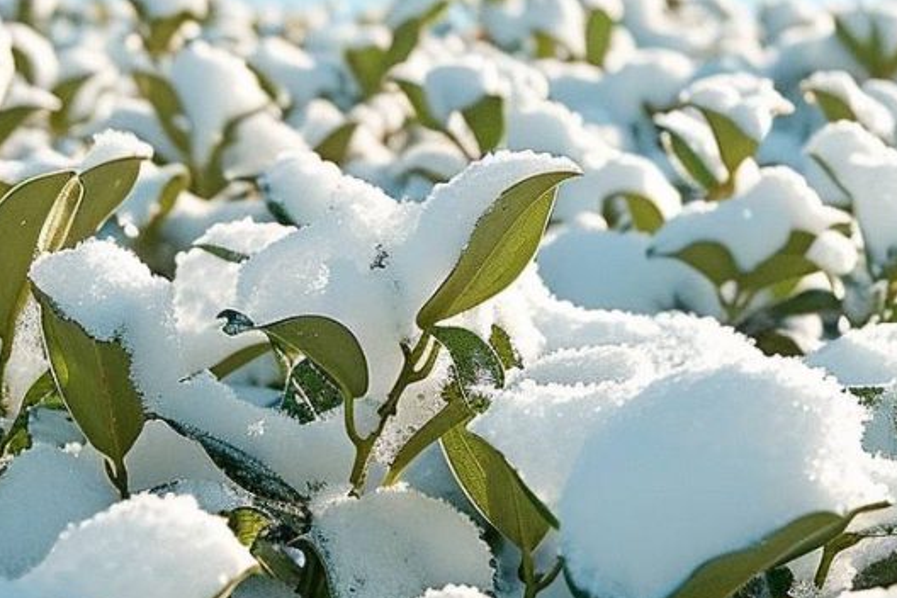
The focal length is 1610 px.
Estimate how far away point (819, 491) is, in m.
0.228
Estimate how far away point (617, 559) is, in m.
0.230
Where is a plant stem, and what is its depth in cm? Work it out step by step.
Position in the image: (388, 406)
Opposite edges: (350, 493), (430, 337)
Apparent size = √((430 − 350)² + (493 − 337)²) = 175 px
Physical size ≈ 3.2 cm
Depth = focal length × physical size ÷ apparent size = 1610 × 3.2 ÷ 175 = 29.4 cm
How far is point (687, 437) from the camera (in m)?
0.238
